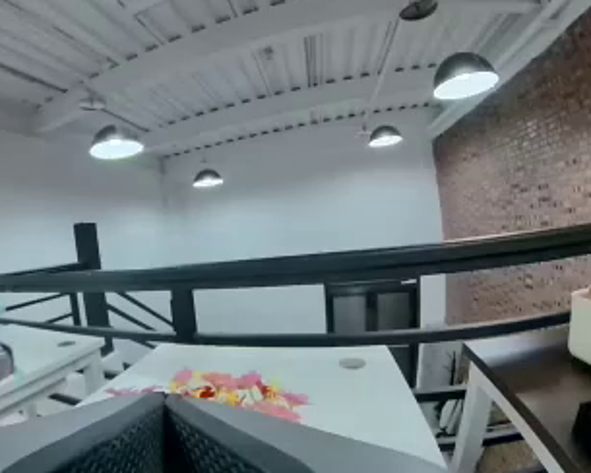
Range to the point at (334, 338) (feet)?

3

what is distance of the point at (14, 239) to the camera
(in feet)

7

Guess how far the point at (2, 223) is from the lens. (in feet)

6

